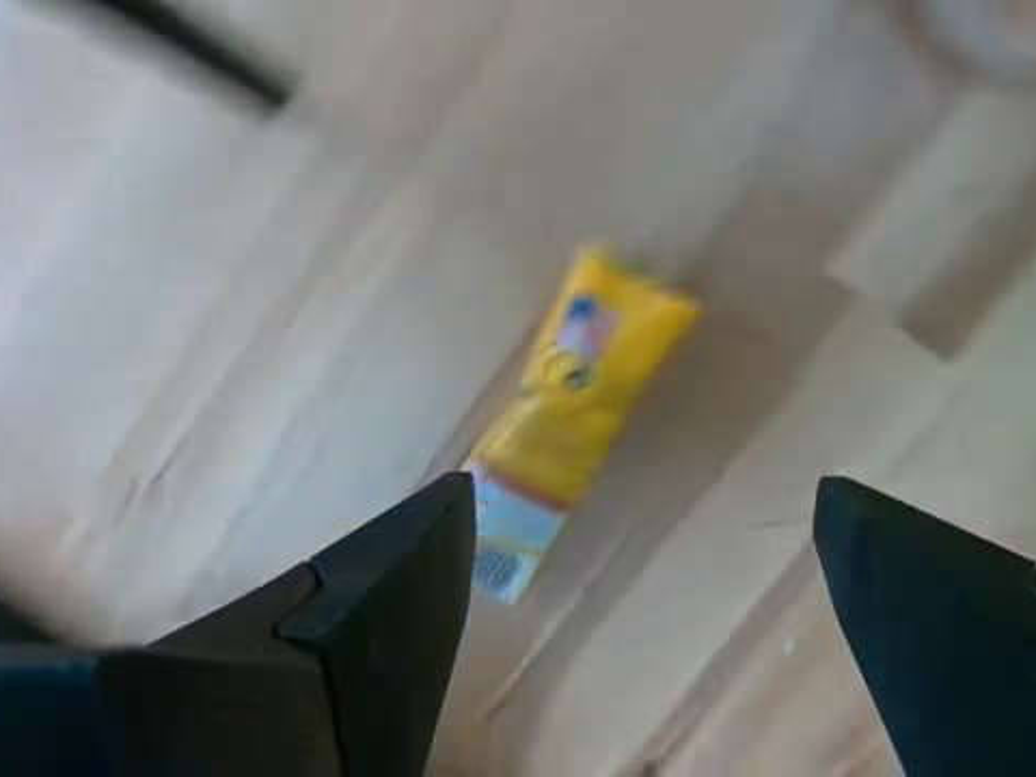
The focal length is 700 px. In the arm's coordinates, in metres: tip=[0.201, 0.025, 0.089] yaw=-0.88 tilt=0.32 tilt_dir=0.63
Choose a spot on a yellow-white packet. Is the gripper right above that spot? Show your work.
Yellow-white packet: at (573, 411)
Spot straight below the gripper: (609, 454)
Offset right in the image ≈ -0.011 m
Offset up in the image ≈ 0.013 m
Image right, in the arm's axes = (cos(yaw), sin(yaw)) = (cos(-0.88), sin(-0.88)) = (0.637, -0.771)
Image up, in the arm's axes = (-sin(yaw), cos(yaw)) = (0.771, 0.637)
Move = offset right × image right + offset up × image up = -0.011 × (0.637, -0.771) + 0.013 × (0.771, 0.637) = (0.003, 0.017) m
Goal = tip + move = (0.201, 0.025) + (0.003, 0.017) = (0.204, 0.042) m
Distance to move = √(0.003² + 0.017²) = 0.017 m
Lined up (within 0.02 m)? 0.017 < 0.02, so yes
